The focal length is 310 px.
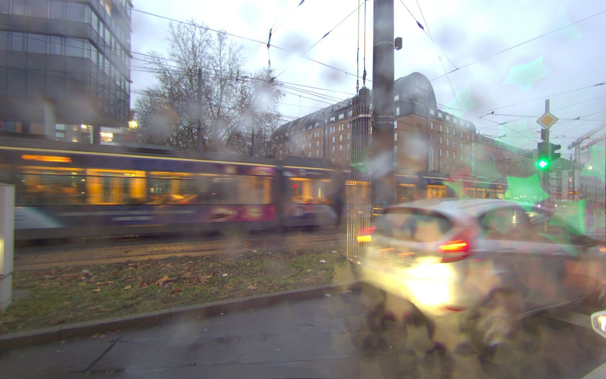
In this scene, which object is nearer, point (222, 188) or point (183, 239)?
point (183, 239)

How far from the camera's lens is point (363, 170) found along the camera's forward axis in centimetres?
612

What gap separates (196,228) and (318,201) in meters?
5.90

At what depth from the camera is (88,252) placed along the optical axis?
1023 centimetres

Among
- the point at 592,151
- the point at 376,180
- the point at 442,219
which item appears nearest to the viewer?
the point at 442,219

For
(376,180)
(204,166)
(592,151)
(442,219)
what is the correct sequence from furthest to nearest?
1. (204,166)
2. (592,151)
3. (376,180)
4. (442,219)

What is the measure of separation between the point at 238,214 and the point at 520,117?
35.7 ft

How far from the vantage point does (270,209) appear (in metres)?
13.9

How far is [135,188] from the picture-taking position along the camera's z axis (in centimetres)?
1106

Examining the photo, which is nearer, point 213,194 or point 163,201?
point 163,201

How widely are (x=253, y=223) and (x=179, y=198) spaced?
3186 mm

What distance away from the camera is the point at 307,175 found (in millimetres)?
14748

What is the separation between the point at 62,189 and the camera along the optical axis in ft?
32.9

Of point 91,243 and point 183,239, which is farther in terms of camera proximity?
point 183,239

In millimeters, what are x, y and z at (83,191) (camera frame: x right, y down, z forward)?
(-7331, 6, 10279)

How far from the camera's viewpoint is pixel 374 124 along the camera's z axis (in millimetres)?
6271

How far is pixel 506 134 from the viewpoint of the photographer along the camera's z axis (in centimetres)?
1067

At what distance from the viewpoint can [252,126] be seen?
127ft

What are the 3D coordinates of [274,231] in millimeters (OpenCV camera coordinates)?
(-1366, 1684, 13761)

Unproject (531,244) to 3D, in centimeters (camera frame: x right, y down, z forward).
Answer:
(244, 55, 336)

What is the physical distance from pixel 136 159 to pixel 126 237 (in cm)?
267

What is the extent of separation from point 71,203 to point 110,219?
1.22 meters

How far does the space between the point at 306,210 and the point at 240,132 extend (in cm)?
2818
